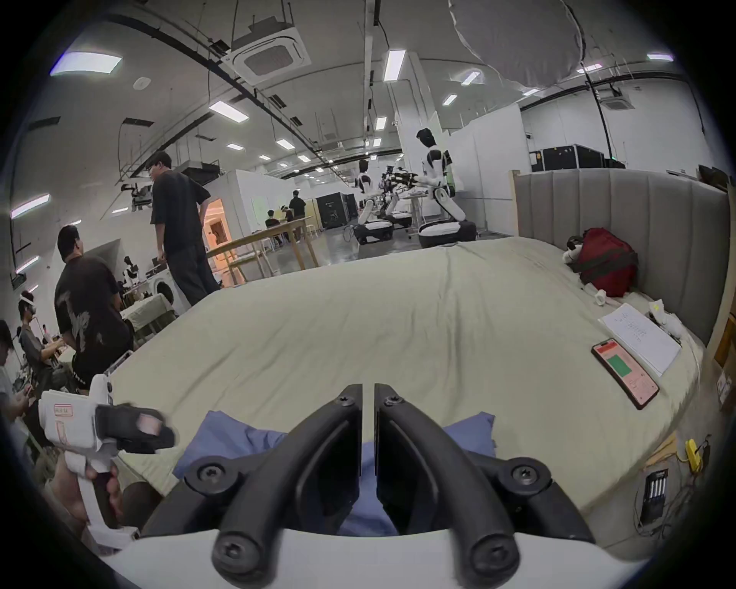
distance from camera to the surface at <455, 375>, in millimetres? 319 millimetres
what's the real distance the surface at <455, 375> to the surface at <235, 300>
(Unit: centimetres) 103.5 centimetres
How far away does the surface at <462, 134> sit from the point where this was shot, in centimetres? 258.4 centimetres
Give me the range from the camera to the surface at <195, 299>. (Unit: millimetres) 1350 millimetres
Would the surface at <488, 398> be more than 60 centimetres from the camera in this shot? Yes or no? No
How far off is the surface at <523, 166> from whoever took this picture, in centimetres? 181.1 centimetres
